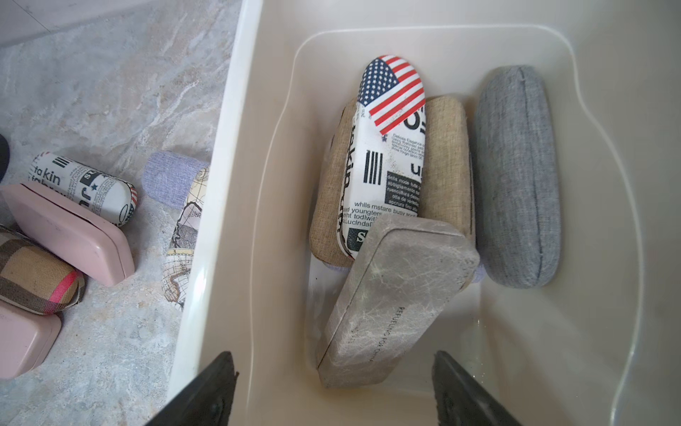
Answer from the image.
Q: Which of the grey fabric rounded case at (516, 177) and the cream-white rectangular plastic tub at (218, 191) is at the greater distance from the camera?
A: the grey fabric rounded case
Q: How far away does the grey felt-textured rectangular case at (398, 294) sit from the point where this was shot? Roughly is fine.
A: approximately 0.16 m
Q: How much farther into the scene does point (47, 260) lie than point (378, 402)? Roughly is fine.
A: approximately 0.07 m
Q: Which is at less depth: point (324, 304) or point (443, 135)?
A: point (443, 135)
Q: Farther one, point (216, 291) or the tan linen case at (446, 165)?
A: the tan linen case at (446, 165)
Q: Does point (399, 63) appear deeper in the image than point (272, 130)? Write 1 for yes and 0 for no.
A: 1
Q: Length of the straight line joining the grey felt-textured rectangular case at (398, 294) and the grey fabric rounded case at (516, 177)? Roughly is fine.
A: approximately 0.11 m
